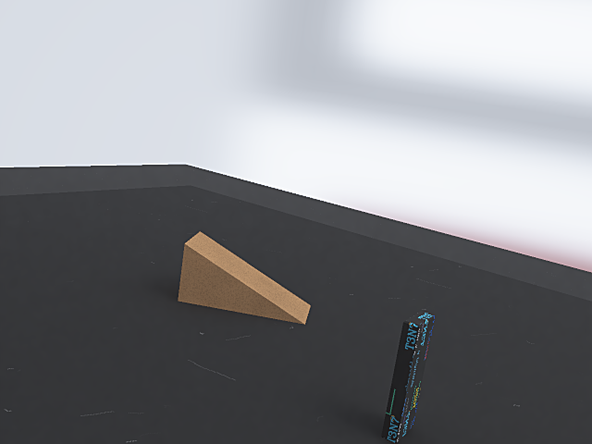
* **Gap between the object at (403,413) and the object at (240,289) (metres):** 0.153
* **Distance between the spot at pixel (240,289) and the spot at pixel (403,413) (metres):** 0.205
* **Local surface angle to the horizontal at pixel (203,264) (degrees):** 89
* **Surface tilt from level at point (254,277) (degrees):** 25
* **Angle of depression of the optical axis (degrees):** 12
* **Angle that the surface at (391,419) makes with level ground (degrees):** 90
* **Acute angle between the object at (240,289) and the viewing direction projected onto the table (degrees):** 85
